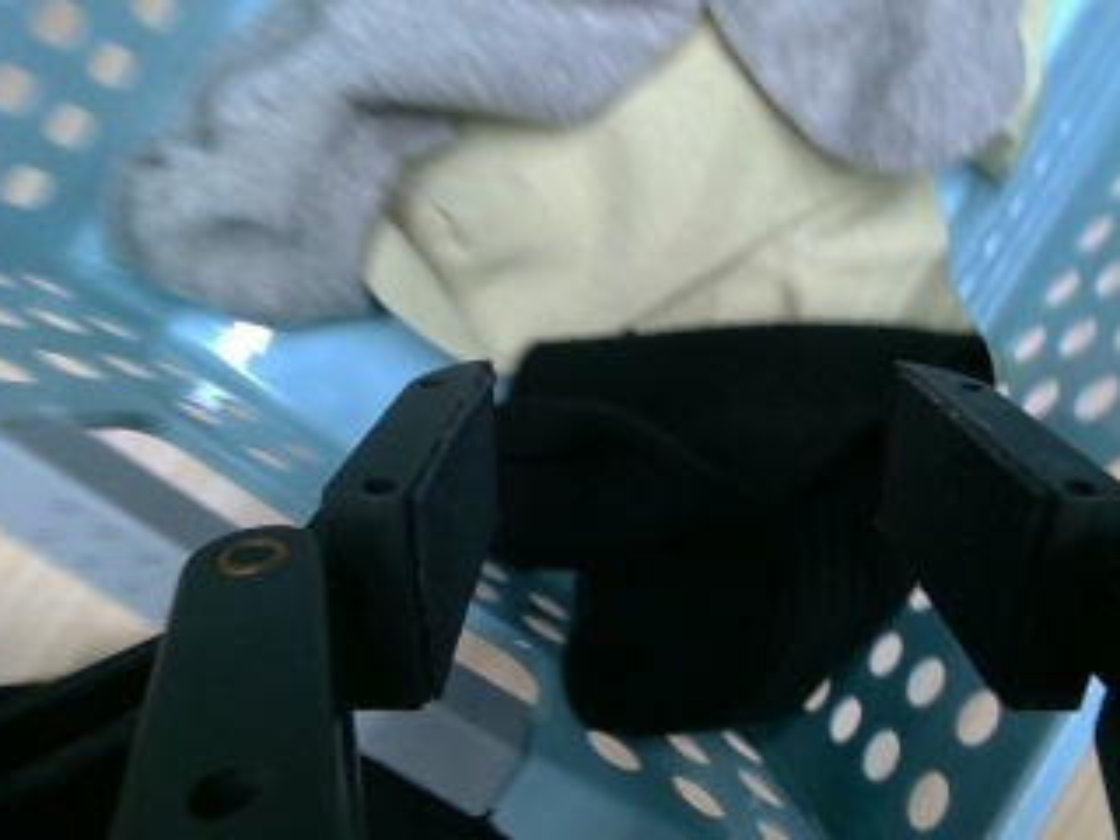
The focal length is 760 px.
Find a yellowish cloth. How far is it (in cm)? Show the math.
Pixel: (659, 218)
Endpoints: (387, 216), (872, 175)
Size in the image = sqrt((872 - 387)**2 + (216 - 175)**2) = 487 px
Actual size ~ 11.4 cm
Distance from the camera = focal length * actual size / size in the image = 760 * 11.4 / 487 = 17.8 cm
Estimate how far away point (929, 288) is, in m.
0.187
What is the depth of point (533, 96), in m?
0.170
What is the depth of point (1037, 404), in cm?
15.6
